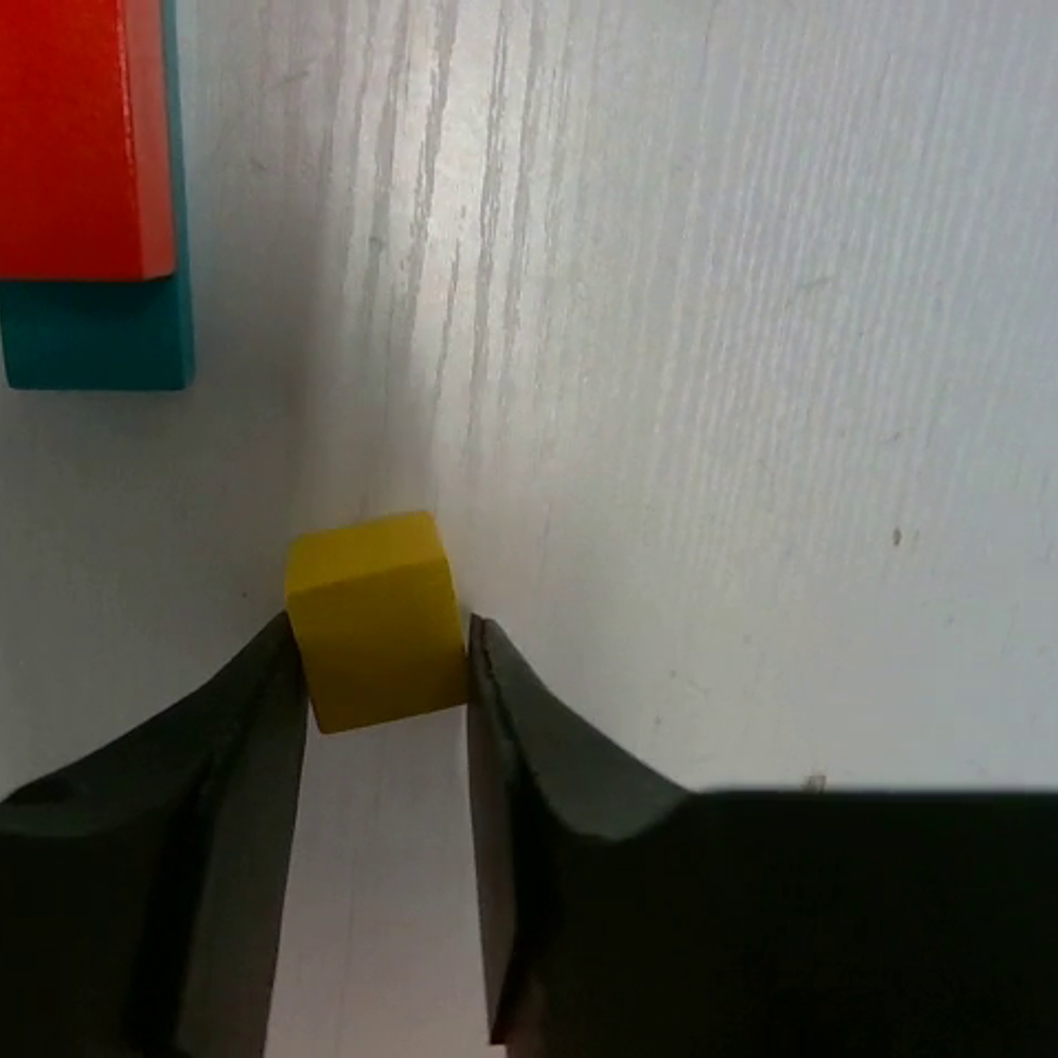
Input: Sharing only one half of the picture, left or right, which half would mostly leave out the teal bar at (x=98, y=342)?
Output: Right
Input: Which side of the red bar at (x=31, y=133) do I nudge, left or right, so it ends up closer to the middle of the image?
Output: Left
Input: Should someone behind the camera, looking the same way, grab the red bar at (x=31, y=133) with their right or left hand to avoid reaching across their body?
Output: Left
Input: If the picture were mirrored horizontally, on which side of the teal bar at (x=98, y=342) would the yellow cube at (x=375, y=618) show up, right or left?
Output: Left
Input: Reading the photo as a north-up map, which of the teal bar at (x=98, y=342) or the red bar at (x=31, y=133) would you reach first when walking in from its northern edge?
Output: The red bar
